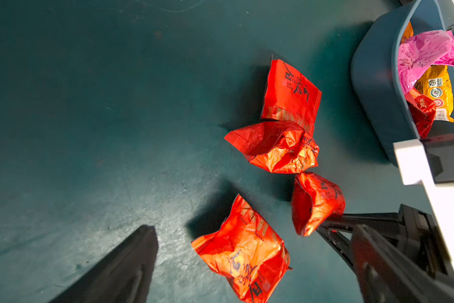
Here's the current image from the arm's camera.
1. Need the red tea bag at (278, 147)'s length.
~2.8 inches
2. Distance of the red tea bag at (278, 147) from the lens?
~6.8 inches
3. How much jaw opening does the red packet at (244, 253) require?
~2.6 inches
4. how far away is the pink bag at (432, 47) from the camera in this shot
~9.9 inches
